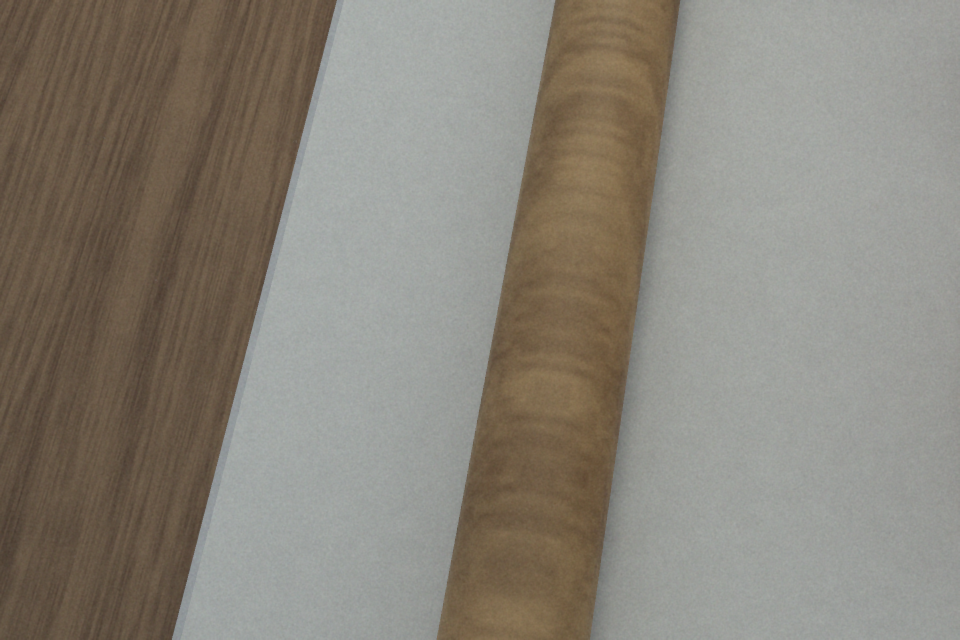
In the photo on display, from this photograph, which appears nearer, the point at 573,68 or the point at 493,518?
the point at 493,518

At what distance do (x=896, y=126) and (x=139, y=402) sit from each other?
101.2 centimetres

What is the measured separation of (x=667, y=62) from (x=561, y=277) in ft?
0.19

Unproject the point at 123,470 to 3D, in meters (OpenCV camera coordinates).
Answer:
(-0.273, 0.115, 1.248)

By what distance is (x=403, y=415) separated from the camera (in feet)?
0.99

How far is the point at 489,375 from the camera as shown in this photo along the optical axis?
0.29 m

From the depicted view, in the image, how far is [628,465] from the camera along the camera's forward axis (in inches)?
11.71

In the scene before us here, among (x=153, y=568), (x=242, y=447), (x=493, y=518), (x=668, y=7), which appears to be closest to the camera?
(x=493, y=518)

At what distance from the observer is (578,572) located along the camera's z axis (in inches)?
10.47

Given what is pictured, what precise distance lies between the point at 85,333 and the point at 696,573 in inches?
42.34

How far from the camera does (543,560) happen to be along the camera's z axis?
0.26 m

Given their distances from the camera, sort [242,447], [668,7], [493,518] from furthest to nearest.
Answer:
[668,7], [242,447], [493,518]

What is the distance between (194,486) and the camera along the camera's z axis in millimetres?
1241

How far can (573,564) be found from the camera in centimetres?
26.5

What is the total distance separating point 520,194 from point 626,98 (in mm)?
27

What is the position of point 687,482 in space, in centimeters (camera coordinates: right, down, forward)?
(3.8, 3.0, 29.6)

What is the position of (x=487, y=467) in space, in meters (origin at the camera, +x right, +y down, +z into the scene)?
(0.001, 0.025, 0.274)

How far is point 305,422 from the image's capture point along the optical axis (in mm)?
302

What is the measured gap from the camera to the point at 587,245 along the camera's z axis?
0.950ft

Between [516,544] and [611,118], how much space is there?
85 millimetres

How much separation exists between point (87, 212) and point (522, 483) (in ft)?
3.75

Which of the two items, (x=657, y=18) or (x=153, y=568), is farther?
(x=153, y=568)
